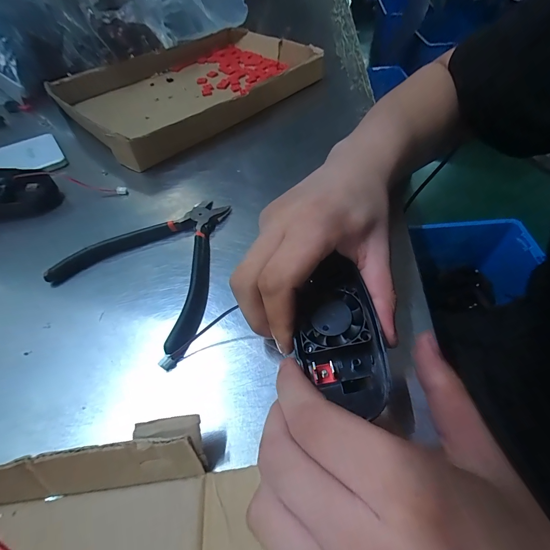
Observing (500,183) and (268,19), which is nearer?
(268,19)

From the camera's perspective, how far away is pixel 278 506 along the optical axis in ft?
0.393

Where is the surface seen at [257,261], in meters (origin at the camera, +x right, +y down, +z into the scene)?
(-0.009, -0.008, 0.179)

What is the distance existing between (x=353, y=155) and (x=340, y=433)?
17.9cm

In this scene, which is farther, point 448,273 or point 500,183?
point 500,183

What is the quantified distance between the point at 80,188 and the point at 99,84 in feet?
0.776

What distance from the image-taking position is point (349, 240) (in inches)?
7.11

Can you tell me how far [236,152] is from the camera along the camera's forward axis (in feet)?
1.148

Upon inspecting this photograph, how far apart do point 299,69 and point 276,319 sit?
1.264 feet

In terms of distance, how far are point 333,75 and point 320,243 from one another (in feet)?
1.423

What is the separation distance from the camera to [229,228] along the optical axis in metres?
0.282

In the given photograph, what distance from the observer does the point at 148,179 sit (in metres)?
0.338

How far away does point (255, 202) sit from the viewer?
30.3cm

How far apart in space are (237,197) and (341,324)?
18.5 cm

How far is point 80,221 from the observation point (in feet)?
1.096

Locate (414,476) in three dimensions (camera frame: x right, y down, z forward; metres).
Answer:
(0.049, 0.069, 0.103)

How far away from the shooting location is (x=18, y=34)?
46.0 cm

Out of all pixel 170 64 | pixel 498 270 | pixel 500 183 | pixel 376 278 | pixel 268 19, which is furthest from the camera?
pixel 500 183

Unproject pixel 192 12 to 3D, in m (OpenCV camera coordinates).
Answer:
(-0.150, -0.489, 0.585)

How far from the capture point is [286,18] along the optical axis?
1161mm

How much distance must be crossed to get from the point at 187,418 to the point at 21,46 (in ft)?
1.913

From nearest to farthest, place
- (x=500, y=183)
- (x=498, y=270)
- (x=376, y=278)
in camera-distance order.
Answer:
(x=376, y=278) → (x=498, y=270) → (x=500, y=183)

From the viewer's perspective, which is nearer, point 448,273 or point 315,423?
point 315,423
